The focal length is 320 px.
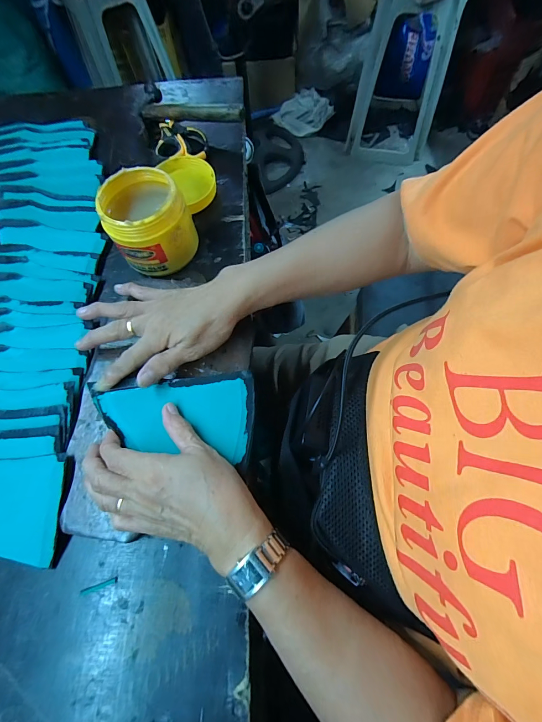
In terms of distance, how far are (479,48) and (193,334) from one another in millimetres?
1754

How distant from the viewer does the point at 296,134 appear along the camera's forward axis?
153.7 cm

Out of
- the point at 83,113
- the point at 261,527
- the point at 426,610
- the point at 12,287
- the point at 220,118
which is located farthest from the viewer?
the point at 83,113

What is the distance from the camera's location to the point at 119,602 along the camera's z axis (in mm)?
276

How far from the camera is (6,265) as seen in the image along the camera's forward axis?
1.362ft

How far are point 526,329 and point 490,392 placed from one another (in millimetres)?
40

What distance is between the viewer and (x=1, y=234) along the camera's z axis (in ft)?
1.45

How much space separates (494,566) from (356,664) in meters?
0.13

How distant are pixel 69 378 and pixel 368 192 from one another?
143.2cm

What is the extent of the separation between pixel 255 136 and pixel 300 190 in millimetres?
347

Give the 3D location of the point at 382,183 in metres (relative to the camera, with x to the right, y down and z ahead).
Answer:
(0.483, -0.765, 1.388)

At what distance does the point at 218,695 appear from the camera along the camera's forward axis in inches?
9.77

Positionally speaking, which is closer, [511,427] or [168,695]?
[511,427]

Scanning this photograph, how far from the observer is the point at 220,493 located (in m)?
0.25

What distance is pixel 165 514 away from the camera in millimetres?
250

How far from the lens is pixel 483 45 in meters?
1.23

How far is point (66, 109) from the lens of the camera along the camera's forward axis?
0.56m

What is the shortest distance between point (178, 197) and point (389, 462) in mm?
333

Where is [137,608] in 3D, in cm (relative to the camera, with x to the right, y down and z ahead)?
(-11.4, 21.1, 27.4)

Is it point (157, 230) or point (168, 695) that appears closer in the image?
point (168, 695)

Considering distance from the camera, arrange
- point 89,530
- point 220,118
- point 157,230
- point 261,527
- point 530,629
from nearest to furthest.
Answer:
point 530,629 → point 261,527 → point 89,530 → point 157,230 → point 220,118

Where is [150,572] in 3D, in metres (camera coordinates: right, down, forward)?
(-0.107, 0.187, 0.284)

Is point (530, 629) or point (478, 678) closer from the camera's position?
point (530, 629)
